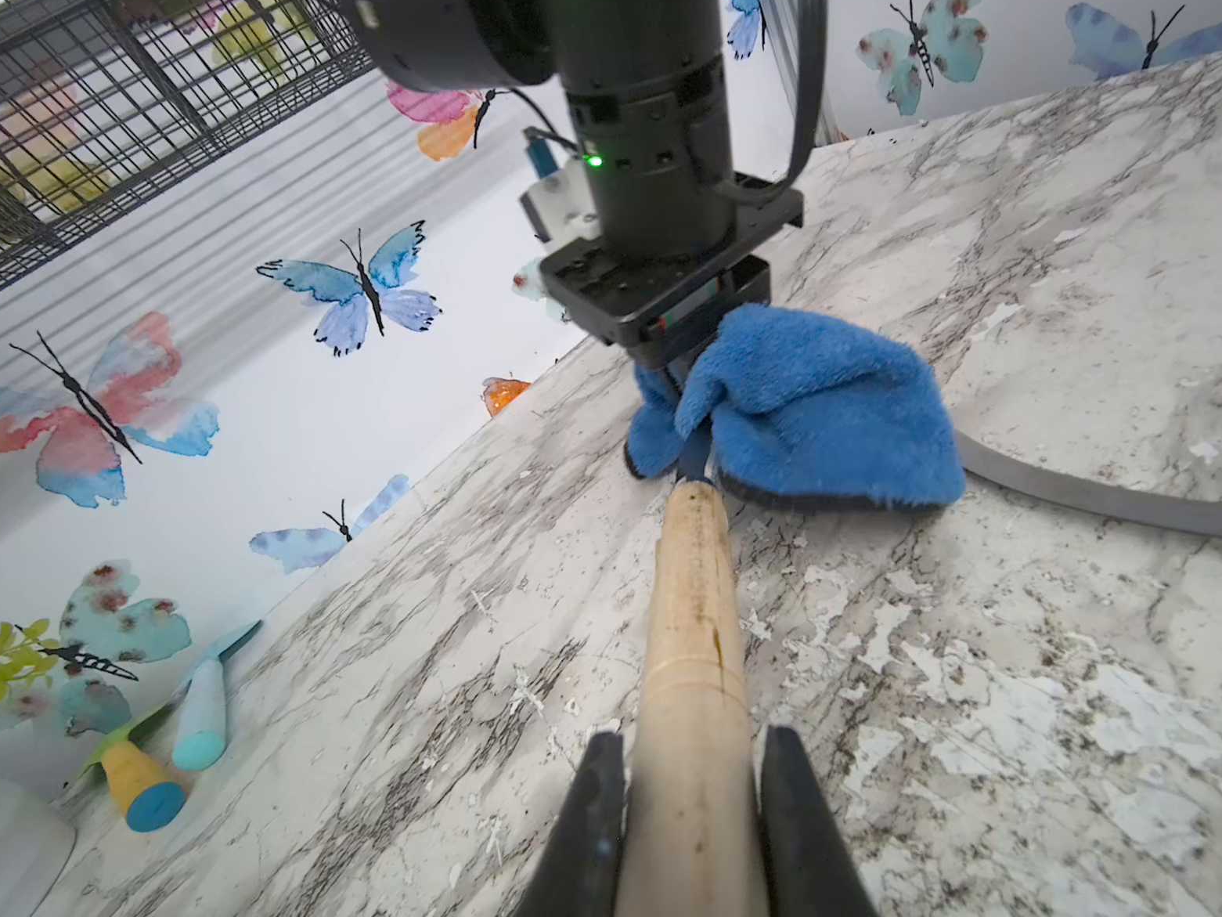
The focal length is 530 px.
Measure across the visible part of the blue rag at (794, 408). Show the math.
Real size ≈ 14.7 cm
Opposite edges: (641, 390), (951, 427)
Size in the image = sqrt((951 - 641)^2 + (427 - 390)^2) = 312 px
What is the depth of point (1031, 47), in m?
0.487
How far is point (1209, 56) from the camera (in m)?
0.367
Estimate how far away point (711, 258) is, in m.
0.196
